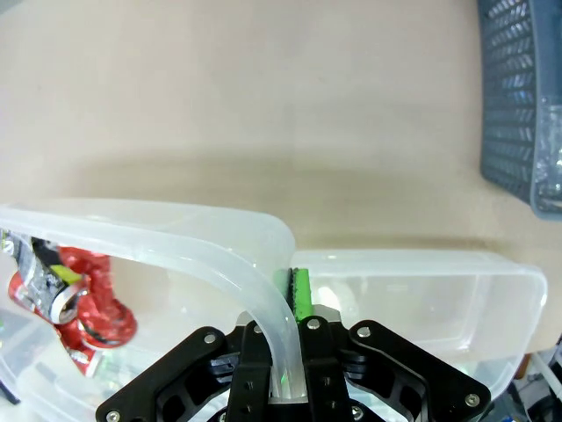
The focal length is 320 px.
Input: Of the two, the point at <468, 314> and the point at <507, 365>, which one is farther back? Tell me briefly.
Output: The point at <468, 314> is more distant.
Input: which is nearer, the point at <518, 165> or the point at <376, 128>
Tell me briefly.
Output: The nearer one is the point at <518, 165>.
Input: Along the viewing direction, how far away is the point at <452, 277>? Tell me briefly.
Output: It's roughly 37.4 centimetres from the lens.
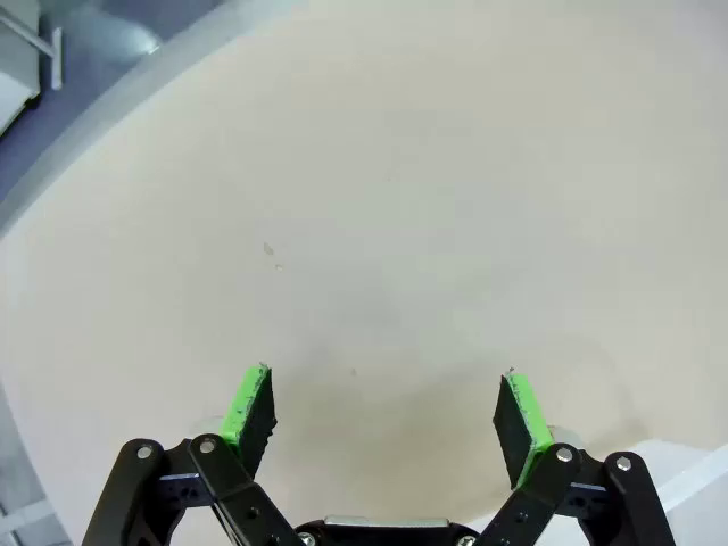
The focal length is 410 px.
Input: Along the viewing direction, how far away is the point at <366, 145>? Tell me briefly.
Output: It's roughly 24.7 centimetres from the lens.
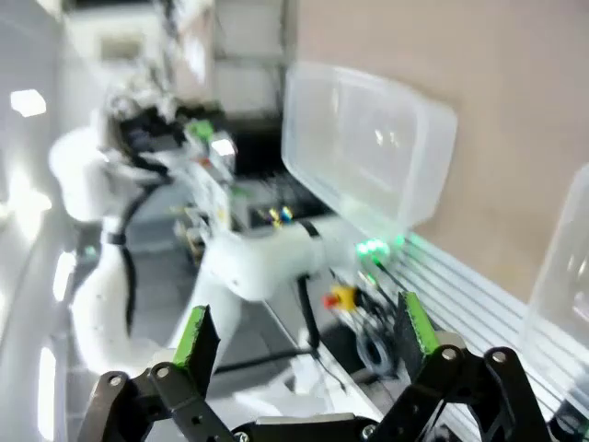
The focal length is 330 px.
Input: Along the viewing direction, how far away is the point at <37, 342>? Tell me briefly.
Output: It's roughly 221.1 centimetres from the lens.
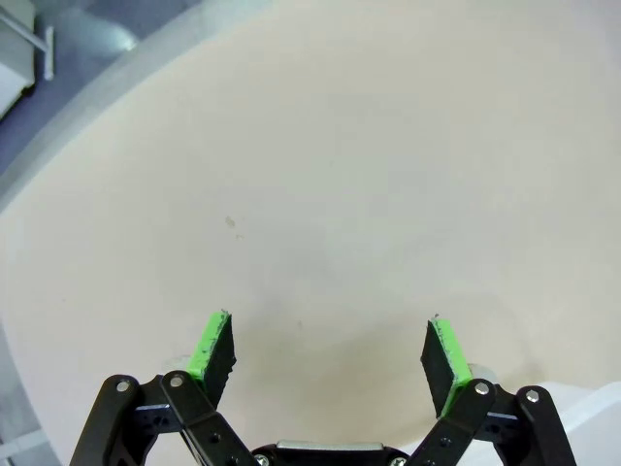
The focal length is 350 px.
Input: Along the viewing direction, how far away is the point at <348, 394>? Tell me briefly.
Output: It's roughly 23.2 centimetres from the lens.
